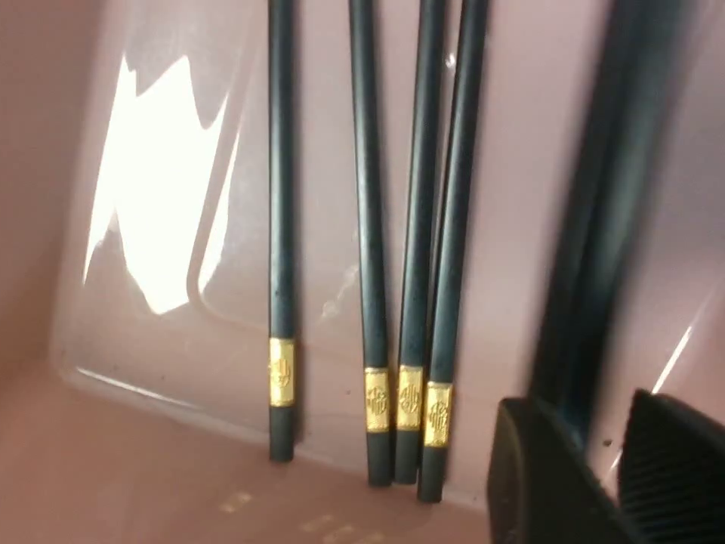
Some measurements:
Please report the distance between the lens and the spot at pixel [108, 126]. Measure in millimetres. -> about 171 millimeters
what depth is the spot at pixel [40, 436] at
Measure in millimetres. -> about 173 millimeters
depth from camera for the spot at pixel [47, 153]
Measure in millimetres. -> about 156 millimeters
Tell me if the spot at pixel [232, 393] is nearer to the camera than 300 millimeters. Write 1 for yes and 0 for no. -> 1
